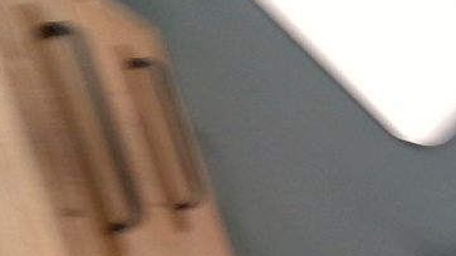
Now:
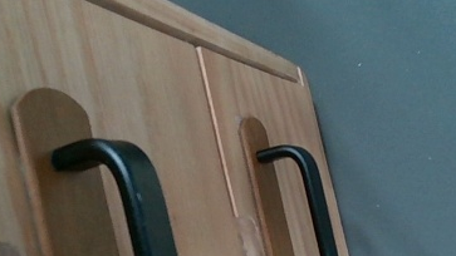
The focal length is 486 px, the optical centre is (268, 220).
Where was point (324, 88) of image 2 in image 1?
[170, 38]
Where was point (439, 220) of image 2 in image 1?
[245, 113]
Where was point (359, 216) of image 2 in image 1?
[199, 117]
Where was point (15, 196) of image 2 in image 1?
[29, 42]
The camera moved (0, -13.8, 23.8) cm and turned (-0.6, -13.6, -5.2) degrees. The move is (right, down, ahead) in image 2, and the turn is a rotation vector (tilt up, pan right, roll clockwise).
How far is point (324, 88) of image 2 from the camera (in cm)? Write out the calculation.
Same point in image 1: (170, 38)
Lens distortion: small
Without the rotation = (170, 38) rotated by (0.6, 13.6, 5.2) degrees = (303, 32)
Parallax in y = 32 − 88 = -56 px
Pixels from centre = 32 − 220 = -188 px
Depth = (focal length × move down − pixels from centre × move ahead) / parallax = (486 × (-13.8) − (-188) × 23.8) / (-56) = (-6706.8 − (-4474.4)) / (-56) = -2232.4 / (-56) = 39.9 cm
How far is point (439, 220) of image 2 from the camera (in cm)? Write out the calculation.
Same point in image 1: (245, 113)
Lens distortion: small
Without the rotation = (245, 113) rotated by (0.6, 13.6, 5.2) degrees = (372, 109)
Parallax in y = 109 − 220 = -111 px
Pixels from centre = 109 − 220 = -111 px
Depth = (focal length × move down − pixels from centre × move ahead) / parallax = (486 × (-13.8) − (-111) × 23.8) / (-111) = (-6706.8 − (-2641.8)) / (-111) = -4065 / (-111) = 36.6 cm
